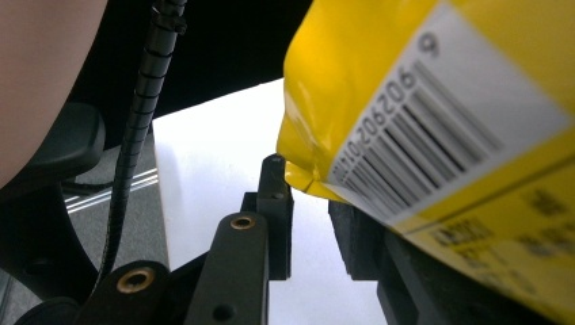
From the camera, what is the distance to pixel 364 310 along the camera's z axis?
197 mm

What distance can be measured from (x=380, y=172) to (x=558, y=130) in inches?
1.33

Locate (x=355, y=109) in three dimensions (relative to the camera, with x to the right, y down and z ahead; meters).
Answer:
(0.016, -0.012, 0.067)

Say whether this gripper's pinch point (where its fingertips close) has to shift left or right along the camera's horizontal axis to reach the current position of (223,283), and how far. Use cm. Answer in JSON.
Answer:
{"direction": "left", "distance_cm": 2.1}

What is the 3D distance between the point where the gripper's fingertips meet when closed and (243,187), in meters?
0.174

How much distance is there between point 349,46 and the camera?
6.4cm

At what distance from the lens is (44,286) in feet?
0.986

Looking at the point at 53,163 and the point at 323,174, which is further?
the point at 53,163

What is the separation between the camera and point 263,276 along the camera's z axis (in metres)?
0.061

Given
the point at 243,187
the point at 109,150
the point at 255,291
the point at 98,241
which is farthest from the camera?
the point at 109,150

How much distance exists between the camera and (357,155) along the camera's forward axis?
73 millimetres

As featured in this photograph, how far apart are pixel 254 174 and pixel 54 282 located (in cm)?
23.8

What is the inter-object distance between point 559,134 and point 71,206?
1345 millimetres

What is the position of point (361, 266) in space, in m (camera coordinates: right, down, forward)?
(0.021, 0.030, 0.085)

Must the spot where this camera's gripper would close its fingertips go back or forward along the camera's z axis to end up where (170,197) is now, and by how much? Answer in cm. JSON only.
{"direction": "forward", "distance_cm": 17.0}

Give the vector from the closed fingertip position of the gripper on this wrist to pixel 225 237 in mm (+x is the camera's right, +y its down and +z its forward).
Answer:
(-24, 12, -41)

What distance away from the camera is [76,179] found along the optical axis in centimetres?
116.9

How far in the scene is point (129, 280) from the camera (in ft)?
0.202

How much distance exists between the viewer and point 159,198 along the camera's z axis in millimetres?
1085

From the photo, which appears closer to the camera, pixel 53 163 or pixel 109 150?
pixel 53 163

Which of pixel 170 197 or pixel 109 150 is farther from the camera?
pixel 109 150

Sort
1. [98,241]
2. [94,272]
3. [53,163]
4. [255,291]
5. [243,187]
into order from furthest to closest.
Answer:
[98,241]
[94,272]
[243,187]
[53,163]
[255,291]

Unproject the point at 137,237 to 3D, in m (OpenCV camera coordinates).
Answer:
(-0.502, 0.254, 0.986)

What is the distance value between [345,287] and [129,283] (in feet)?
0.581

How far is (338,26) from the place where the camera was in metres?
0.065
